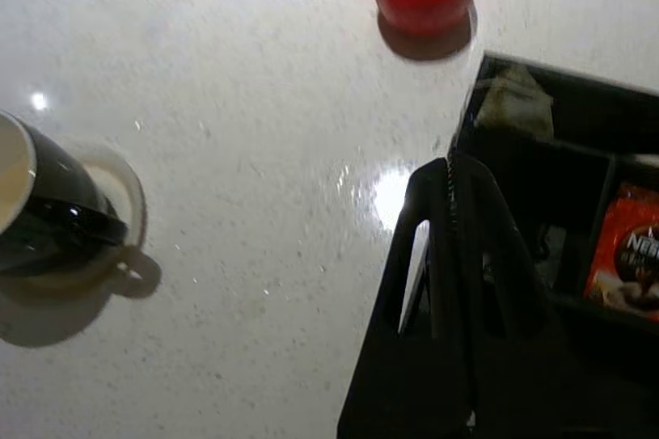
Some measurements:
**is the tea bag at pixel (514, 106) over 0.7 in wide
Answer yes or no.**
Yes.

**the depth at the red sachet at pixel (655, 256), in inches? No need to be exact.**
12 in.

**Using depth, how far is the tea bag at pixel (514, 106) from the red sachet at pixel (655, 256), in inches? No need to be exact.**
5 in.

